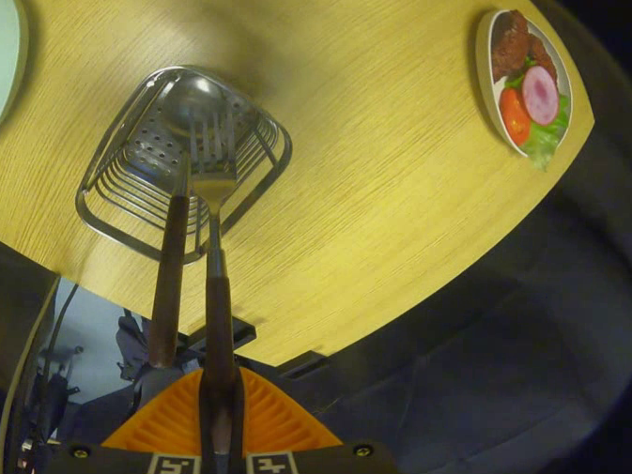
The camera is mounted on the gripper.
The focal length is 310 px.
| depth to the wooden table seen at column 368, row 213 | 29.6 cm |
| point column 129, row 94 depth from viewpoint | 16.8 cm |
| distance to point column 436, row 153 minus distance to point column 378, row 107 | 4.1 cm |
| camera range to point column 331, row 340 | 43.0 cm |
